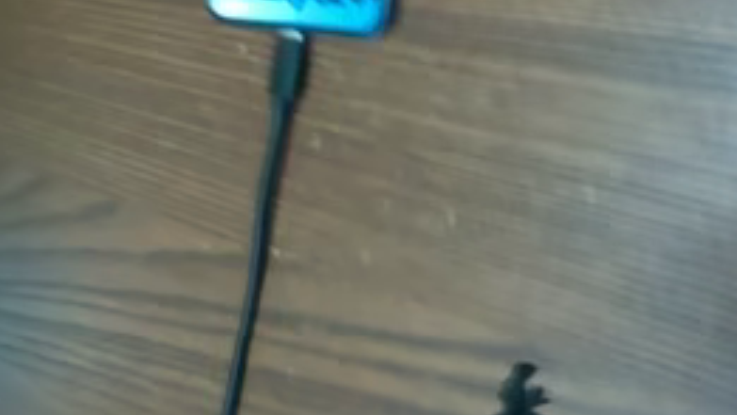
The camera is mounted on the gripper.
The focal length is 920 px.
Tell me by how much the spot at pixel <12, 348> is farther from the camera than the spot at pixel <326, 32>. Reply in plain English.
4 inches farther.

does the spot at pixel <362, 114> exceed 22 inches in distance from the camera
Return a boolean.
false

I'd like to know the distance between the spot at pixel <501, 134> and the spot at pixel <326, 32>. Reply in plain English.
That's roughly 3 inches.

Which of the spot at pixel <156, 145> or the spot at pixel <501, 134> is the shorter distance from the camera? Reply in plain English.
The spot at pixel <501, 134> is closer.

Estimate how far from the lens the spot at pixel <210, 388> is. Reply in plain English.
It's about 14 inches away.

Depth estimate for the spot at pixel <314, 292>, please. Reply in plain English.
Looks like 12 inches.

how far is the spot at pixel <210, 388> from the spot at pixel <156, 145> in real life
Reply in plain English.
About 4 inches, straight-line.

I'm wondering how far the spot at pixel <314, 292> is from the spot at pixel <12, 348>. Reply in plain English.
I'd say 7 inches.

